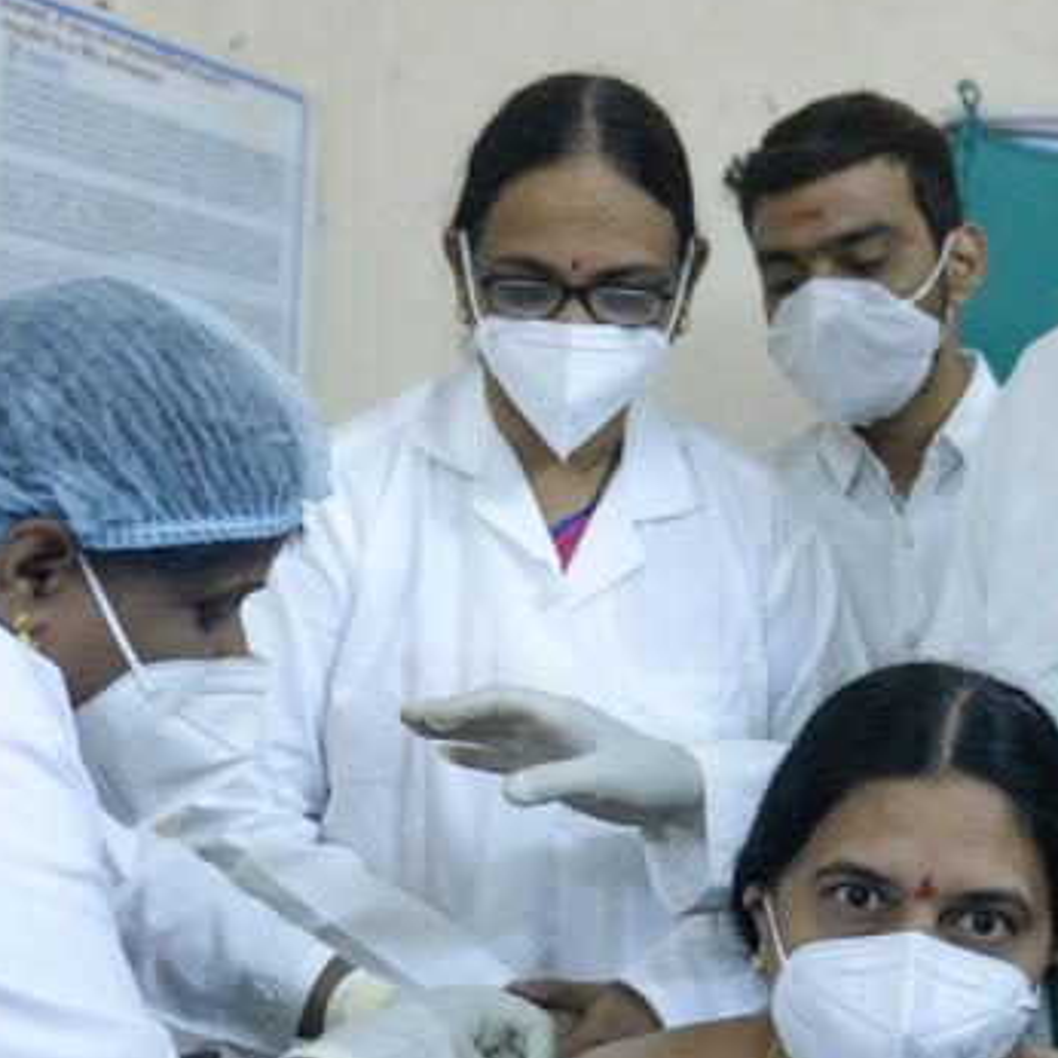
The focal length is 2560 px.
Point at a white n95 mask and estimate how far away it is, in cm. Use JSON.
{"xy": [166, 726], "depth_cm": 115.9}
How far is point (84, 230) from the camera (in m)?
2.057
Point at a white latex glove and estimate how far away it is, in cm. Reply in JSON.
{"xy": [564, 756], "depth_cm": 144.8}
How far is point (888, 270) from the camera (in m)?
1.766
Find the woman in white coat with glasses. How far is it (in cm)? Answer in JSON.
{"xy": [533, 649], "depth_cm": 160.0}
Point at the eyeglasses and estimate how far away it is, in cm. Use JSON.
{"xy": [561, 295], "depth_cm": 154.4}
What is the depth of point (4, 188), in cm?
196.6
